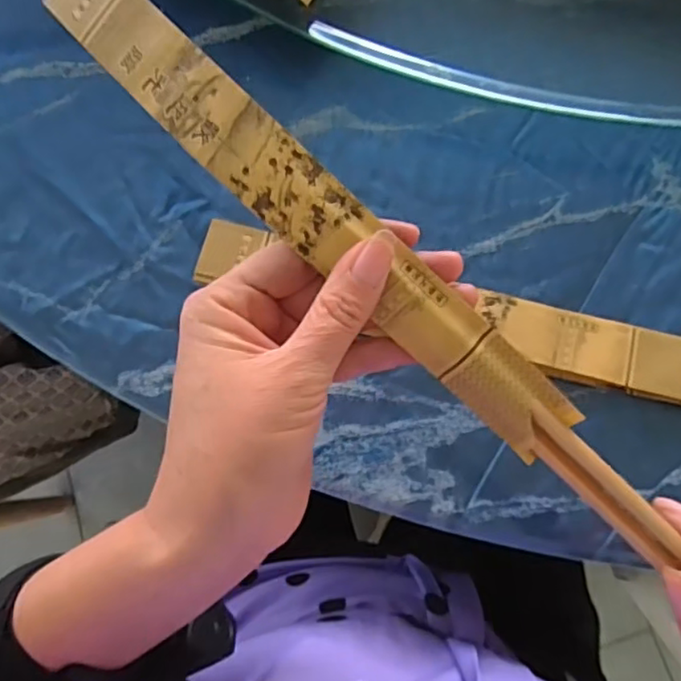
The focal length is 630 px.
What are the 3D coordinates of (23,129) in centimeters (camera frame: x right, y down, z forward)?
(-17.2, -11.5, 33.3)

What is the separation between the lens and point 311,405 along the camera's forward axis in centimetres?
21.2

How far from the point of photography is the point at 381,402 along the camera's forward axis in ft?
1.05

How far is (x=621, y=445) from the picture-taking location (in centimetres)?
31.9

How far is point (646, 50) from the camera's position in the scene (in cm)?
36.3

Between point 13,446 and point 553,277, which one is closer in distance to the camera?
point 553,277

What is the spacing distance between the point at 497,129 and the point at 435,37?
6.7cm

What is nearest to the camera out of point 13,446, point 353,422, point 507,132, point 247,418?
point 247,418

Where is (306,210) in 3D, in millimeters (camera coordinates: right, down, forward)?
(-12, -47, 224)

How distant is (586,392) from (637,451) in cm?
3.7

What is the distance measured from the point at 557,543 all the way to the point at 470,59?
26.7 centimetres

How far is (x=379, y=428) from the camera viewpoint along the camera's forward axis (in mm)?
317

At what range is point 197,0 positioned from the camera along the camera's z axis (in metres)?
0.36

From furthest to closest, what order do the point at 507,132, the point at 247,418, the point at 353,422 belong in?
the point at 507,132 → the point at 353,422 → the point at 247,418

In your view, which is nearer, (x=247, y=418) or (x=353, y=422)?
(x=247, y=418)

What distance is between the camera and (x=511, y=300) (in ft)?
1.05

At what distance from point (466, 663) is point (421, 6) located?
0.35 m

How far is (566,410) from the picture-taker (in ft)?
0.75

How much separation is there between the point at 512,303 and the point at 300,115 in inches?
6.15

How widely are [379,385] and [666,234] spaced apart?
178 mm

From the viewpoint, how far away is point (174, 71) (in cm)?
22.9

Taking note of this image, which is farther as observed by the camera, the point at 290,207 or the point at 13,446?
the point at 13,446

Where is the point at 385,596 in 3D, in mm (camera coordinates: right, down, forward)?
(28, 162, 414)
